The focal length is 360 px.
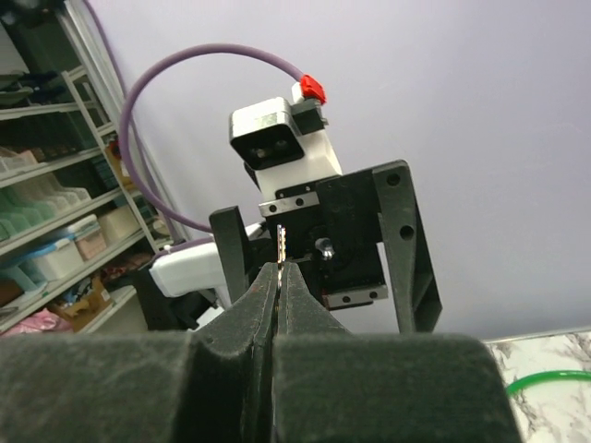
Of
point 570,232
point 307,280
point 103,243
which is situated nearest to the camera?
point 307,280

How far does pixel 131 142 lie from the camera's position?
2.352 feet

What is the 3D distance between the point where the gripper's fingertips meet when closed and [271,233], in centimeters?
11.9

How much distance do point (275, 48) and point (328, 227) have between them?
0.47 metres

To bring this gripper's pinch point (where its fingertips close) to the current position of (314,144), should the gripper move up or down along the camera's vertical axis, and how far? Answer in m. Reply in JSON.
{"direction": "up", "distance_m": 0.074}

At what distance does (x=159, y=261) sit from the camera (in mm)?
474

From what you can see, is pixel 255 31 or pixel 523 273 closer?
pixel 255 31

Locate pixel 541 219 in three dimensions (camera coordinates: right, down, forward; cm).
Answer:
(42.5, -0.7, 62.5)

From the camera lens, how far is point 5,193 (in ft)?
6.54

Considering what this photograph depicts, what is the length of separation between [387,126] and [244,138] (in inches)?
17.76

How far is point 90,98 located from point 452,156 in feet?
8.55

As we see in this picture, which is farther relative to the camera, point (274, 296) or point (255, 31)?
point (255, 31)

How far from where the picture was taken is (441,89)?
0.58 meters

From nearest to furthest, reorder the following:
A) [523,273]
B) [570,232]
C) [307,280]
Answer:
[307,280]
[570,232]
[523,273]

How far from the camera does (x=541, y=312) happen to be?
2.264ft

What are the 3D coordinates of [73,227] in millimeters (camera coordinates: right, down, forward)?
(-1346, 24, 2154)

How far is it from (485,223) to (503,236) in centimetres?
4.2

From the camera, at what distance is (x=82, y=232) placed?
219.8 cm

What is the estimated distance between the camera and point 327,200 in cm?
24.0

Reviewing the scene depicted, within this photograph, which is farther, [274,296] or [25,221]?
[25,221]

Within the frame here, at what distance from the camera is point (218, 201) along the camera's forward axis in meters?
0.75

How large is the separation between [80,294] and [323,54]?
6.785 feet

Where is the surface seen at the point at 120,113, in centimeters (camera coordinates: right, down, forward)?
(-34.3, -21.2, 69.6)

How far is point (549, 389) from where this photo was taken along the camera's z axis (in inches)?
22.04

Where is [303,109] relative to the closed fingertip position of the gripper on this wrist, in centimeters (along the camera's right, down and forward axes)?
(0.9, -9.1, 7.7)

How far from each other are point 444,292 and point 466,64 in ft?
1.38

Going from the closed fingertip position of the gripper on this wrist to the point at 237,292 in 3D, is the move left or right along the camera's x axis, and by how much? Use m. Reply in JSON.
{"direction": "left", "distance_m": 0.033}
